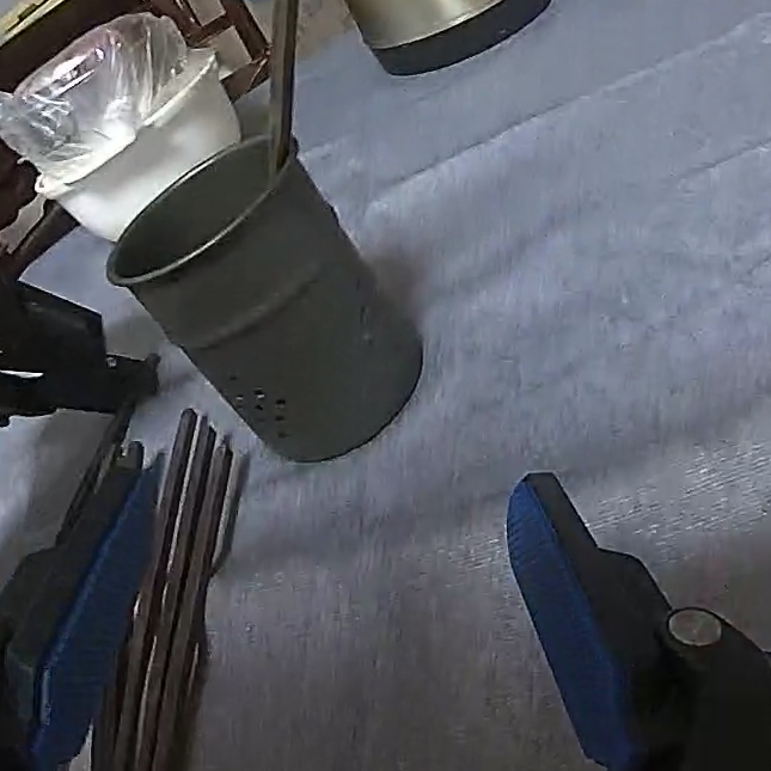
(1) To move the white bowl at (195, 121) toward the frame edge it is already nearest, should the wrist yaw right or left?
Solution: right
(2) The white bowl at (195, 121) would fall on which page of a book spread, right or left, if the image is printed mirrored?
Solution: right
